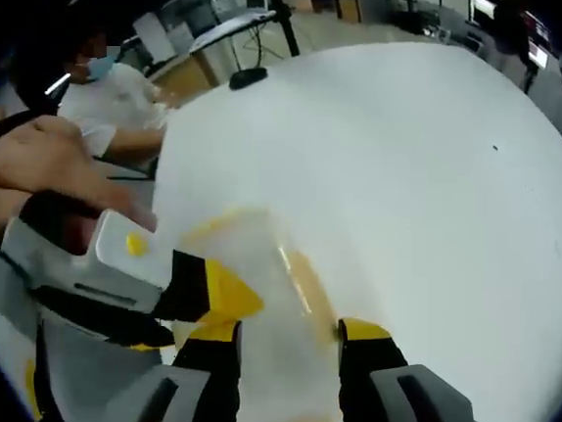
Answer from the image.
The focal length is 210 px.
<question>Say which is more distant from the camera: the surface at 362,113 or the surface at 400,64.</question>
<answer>surface at 400,64</answer>
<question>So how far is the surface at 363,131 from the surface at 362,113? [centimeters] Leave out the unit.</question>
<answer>4.9</answer>
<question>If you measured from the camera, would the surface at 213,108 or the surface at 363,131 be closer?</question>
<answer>surface at 363,131</answer>
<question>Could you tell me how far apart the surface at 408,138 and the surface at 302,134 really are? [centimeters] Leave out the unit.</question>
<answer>15.8</answer>
